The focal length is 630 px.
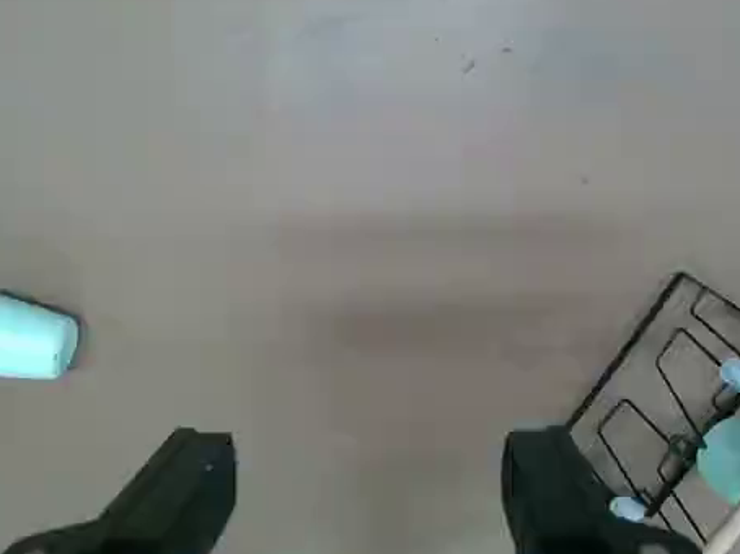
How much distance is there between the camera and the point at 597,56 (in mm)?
528

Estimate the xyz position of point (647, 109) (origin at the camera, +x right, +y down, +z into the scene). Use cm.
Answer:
(24.8, -14.9, 53.8)

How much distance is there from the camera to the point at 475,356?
60.8 cm

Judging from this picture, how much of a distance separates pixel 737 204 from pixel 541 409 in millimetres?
268

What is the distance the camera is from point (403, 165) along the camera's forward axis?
0.563 meters

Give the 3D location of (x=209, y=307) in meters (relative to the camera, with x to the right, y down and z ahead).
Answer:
(-0.150, 0.028, 0.608)

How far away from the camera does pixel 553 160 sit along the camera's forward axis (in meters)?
0.555

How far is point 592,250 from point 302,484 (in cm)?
37.0

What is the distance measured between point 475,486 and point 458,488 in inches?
0.66

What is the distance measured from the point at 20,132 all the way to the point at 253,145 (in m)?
0.207

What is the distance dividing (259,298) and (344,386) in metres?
0.118

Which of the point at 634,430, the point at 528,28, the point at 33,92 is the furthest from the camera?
the point at 634,430

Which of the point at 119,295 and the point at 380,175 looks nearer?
the point at 380,175

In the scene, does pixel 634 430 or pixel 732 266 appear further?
pixel 634 430

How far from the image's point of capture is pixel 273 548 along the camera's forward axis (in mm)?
677

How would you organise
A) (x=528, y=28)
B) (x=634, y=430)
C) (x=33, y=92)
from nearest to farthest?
(x=528, y=28), (x=33, y=92), (x=634, y=430)

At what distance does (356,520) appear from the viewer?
66.3 cm

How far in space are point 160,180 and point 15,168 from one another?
0.427 feet

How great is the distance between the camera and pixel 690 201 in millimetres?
558

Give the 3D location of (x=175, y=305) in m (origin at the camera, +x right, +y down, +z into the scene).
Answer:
(-0.182, 0.026, 0.609)

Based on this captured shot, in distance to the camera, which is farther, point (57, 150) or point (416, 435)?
point (416, 435)

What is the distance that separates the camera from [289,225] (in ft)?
1.912

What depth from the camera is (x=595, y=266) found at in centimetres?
57.9
